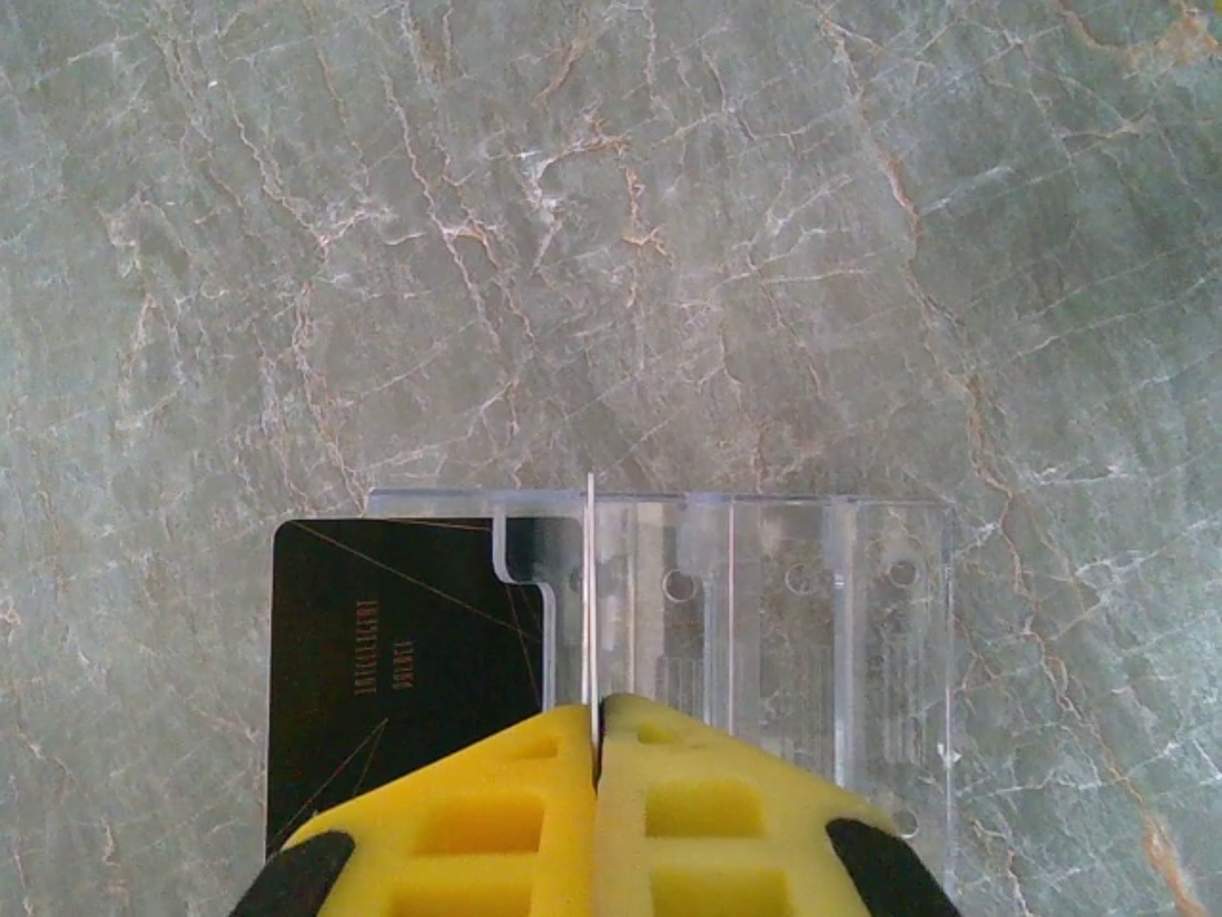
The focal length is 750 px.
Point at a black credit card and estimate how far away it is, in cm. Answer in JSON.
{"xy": [405, 648], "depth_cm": 12.0}
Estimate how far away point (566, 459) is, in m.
0.215
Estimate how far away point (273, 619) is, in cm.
10.9
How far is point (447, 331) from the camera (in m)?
0.227
